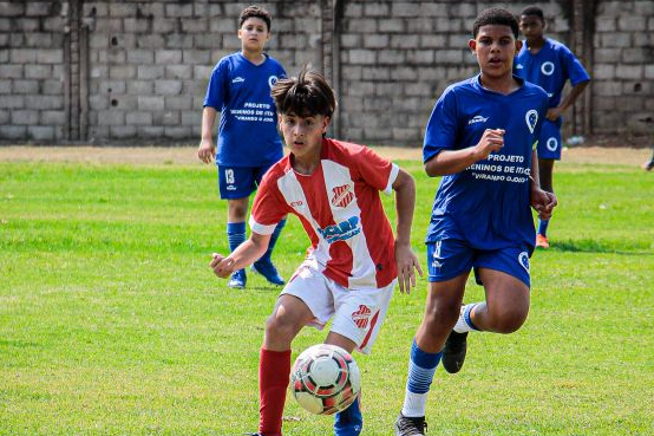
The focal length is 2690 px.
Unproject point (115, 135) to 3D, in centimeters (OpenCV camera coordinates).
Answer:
(-439, -171, 5571)

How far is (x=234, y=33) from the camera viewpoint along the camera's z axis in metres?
53.9

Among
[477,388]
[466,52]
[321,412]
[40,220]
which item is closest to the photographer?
[321,412]

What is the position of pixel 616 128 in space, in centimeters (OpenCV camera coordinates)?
(578, -179, 5359)

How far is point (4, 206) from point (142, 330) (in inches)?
642

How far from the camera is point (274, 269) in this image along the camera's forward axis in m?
22.6

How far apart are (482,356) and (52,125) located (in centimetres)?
3984

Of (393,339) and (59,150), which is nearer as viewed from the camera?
(393,339)

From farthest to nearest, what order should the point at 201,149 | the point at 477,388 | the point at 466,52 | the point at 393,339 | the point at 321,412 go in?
the point at 466,52
the point at 201,149
the point at 393,339
the point at 477,388
the point at 321,412

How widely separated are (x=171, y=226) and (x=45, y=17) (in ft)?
85.0

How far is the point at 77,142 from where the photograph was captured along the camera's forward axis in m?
55.6

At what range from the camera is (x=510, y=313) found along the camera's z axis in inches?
486

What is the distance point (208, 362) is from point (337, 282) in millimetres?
3884

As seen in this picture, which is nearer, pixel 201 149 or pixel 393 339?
pixel 393 339

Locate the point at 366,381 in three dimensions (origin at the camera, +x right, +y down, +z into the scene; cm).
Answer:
(22, 92, 1514)

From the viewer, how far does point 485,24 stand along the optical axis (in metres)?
12.8

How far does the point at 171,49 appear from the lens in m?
54.4

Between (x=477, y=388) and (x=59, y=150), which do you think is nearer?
(x=477, y=388)

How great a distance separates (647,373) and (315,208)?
3.73 m

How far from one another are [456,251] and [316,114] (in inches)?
43.1

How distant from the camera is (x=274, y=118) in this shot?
74.7 ft

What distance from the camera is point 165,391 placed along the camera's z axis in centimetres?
1427

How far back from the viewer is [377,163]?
12213mm
